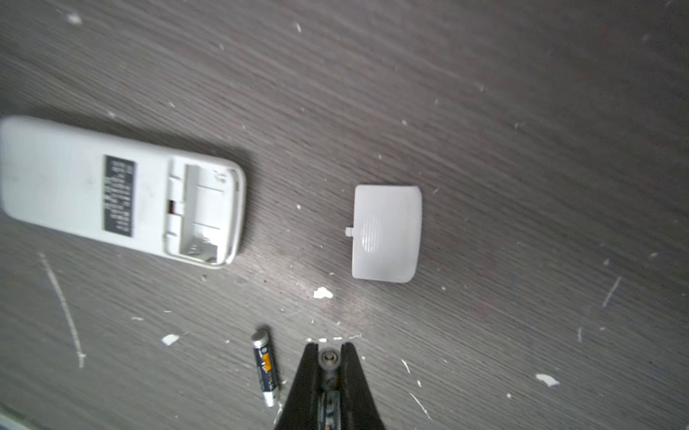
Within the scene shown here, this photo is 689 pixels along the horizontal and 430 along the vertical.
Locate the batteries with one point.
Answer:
[266,368]

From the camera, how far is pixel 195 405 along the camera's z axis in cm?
16.4

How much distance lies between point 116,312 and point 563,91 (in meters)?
0.278

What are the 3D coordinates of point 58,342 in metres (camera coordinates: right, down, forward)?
(-0.188, 0.081, 0.166)

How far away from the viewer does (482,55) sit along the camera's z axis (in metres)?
0.114

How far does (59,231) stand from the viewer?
0.152 m

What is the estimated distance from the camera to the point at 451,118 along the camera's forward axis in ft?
0.393

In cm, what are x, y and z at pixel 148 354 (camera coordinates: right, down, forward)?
(-12.1, 8.5, 16.0)

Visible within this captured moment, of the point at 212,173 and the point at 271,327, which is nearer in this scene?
the point at 212,173

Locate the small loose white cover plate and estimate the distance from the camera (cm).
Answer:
(386, 232), 12.7 cm

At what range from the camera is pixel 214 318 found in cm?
15.1

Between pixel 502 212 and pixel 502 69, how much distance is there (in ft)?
0.213

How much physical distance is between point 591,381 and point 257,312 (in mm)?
195

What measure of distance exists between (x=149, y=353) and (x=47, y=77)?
0.166 m

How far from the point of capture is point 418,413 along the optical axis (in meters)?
0.149

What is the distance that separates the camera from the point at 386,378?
0.147 meters

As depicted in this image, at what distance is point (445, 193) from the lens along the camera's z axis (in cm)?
12.6
